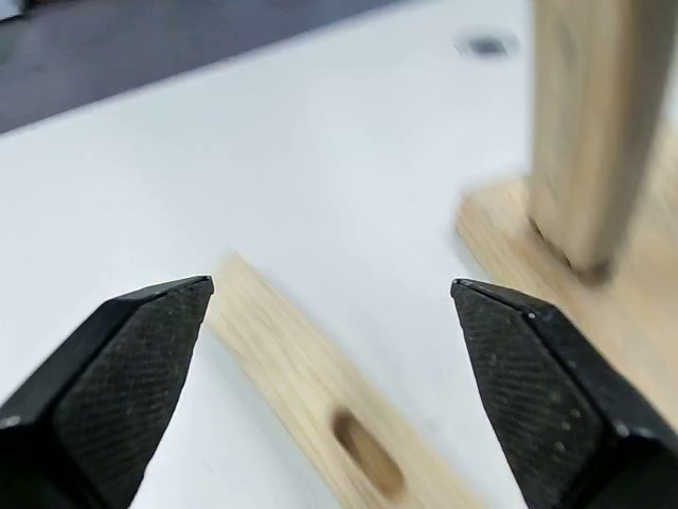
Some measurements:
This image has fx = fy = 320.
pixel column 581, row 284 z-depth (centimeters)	15.6
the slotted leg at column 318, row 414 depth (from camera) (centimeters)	14.1
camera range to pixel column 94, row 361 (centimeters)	5.4
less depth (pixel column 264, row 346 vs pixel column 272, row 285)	pixel column 264, row 346
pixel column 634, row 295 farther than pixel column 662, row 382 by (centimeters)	2.3
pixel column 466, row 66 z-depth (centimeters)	35.9
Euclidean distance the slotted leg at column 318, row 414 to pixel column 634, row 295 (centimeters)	15.5
